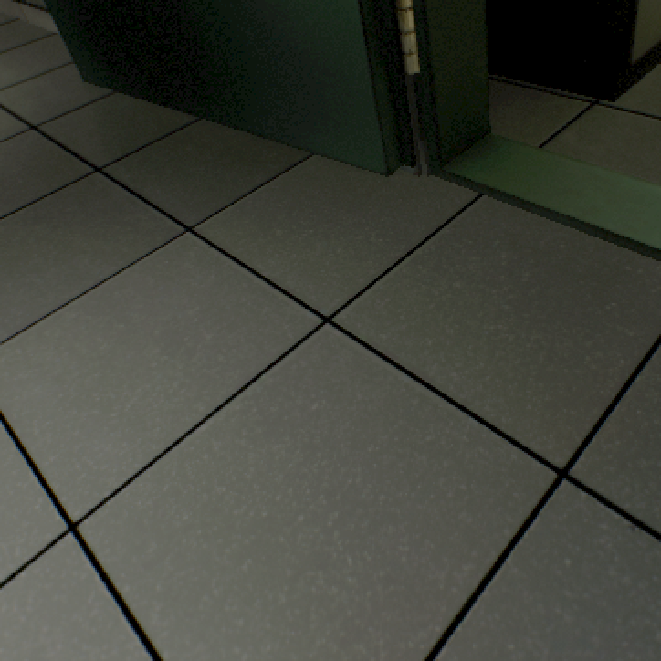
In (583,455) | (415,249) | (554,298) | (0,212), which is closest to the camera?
(583,455)

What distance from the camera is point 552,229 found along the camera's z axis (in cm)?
115

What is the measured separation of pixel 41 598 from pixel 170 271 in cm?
65

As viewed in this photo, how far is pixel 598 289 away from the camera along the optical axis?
1019mm

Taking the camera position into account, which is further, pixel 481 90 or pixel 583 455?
pixel 481 90

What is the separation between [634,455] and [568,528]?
0.15 m

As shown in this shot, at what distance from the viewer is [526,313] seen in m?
1.02

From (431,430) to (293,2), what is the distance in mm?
924

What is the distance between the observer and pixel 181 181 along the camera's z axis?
1.59m

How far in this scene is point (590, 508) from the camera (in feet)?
2.55

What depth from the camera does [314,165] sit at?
4.98 feet

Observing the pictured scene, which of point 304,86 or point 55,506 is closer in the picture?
point 55,506

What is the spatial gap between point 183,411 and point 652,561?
735 mm

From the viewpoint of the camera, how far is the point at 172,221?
1.46 metres

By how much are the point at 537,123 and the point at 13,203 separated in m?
1.44

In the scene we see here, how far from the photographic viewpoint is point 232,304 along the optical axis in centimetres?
121

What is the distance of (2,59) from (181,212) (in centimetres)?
182

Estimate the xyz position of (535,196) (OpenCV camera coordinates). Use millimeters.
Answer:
(447, -293, 1194)

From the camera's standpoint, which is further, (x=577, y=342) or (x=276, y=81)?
(x=276, y=81)

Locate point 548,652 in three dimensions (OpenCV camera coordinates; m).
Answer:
(0.25, 0.36, 0.69)

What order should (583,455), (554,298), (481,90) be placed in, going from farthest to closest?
(481,90) > (554,298) > (583,455)

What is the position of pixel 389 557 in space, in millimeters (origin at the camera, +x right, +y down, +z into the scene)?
(83, 289, 803)

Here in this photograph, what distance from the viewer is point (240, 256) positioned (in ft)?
4.30
